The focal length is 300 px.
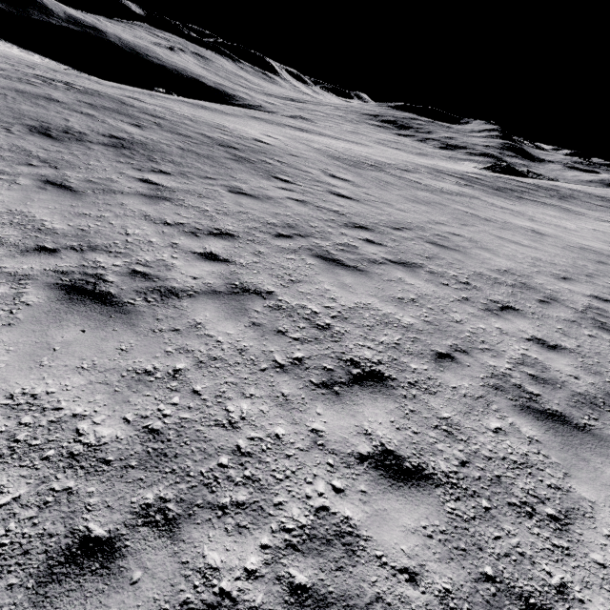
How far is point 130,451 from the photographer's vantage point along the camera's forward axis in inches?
93.2

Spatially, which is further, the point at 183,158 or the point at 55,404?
the point at 183,158

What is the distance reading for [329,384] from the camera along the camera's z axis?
3.39 m

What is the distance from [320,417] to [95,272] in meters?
3.58

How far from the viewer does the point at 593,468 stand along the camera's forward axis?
10.4 feet

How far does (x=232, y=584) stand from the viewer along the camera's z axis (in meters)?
1.87

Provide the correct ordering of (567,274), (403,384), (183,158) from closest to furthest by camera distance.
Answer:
(403,384) → (567,274) → (183,158)

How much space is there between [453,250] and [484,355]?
15.9 ft

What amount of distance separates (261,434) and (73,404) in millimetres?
1602

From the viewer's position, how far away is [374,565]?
2.10 metres

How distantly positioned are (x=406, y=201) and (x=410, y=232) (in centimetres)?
450

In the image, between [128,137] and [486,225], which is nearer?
[128,137]

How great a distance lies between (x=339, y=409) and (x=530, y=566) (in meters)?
1.82

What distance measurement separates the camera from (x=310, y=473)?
2.54 m

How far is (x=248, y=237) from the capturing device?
6230mm

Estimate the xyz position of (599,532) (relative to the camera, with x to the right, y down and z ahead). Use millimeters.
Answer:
(2535, 1954, 2621)

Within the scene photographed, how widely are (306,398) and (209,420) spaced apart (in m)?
0.98

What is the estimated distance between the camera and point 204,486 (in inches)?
89.7

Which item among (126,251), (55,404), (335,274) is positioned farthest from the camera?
(335,274)

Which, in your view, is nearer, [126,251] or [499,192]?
[126,251]

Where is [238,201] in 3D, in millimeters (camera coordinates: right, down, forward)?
(-1729, -2699, 7961)

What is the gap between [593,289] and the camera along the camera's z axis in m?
8.05

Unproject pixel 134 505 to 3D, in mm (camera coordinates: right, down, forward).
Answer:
(-1164, 1372, 2086)
